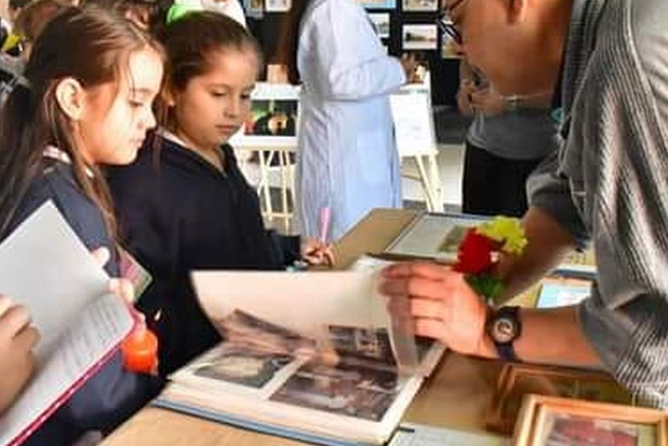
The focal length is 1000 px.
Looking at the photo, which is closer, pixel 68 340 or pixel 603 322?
pixel 68 340

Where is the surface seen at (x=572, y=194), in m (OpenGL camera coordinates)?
(0.30, 0.04, -1.30)

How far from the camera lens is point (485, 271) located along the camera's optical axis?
51.7 inches

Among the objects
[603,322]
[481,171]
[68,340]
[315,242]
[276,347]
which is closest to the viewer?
[68,340]

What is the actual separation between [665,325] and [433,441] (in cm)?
25

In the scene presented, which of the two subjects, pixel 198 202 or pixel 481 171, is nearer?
pixel 198 202

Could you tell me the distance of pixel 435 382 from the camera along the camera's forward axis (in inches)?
47.7

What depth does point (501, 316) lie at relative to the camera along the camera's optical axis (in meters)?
1.16

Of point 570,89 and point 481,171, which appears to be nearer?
point 570,89

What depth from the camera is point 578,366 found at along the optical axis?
122cm

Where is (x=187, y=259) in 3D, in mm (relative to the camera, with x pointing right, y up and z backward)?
(-234, -58, -1588)

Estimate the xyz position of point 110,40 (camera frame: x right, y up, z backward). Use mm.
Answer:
(-333, 271, -1452)

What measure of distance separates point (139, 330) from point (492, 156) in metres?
1.91

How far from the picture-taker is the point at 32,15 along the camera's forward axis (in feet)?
9.79

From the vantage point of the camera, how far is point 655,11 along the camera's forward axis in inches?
39.3

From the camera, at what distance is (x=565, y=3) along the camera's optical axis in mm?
1117

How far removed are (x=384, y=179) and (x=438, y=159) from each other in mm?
4654

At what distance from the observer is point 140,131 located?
1473mm

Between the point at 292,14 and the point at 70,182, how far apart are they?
1768 millimetres

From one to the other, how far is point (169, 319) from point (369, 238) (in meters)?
0.53

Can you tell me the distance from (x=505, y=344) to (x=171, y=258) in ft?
2.04

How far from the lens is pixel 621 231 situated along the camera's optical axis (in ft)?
3.22

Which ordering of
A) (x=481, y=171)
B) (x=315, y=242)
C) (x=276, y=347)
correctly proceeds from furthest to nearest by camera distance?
(x=481, y=171) > (x=315, y=242) > (x=276, y=347)
